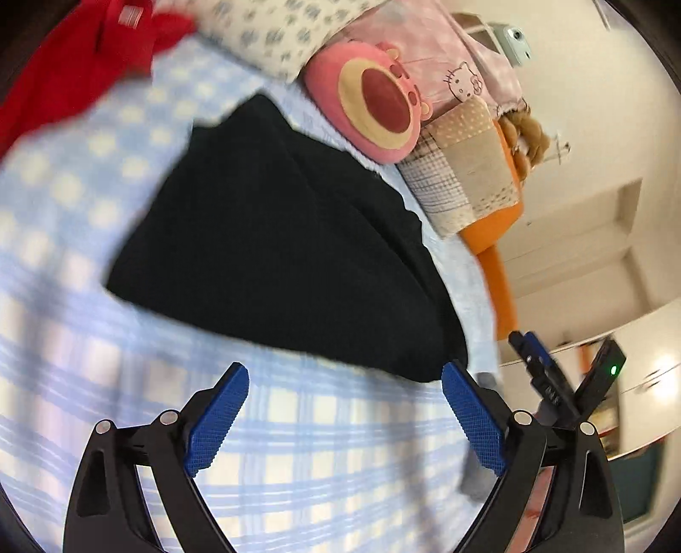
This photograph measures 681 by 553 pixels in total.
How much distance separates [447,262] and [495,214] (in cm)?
42.3

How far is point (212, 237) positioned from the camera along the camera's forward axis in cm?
17.3

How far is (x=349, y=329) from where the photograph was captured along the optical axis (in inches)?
9.98

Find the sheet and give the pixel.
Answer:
(85, 255)

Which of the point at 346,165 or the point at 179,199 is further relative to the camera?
the point at 346,165

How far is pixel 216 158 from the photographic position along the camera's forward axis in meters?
0.20

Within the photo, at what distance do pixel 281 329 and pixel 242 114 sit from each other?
0.840 ft

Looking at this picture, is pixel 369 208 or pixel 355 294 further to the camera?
pixel 369 208

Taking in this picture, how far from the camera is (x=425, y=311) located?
39.1 centimetres

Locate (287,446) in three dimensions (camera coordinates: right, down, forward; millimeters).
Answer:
(-46, 127, 186)

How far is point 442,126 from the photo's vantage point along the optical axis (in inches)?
23.96

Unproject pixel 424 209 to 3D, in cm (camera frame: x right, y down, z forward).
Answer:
(25.6, -26.9, 78.0)

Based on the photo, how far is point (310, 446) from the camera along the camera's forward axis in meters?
0.20

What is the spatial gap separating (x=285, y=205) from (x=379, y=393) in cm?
23.9

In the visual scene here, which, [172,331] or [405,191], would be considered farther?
[405,191]

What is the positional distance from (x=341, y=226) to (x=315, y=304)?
4.88 inches

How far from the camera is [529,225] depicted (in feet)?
5.33

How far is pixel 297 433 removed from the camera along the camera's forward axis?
0.20 m
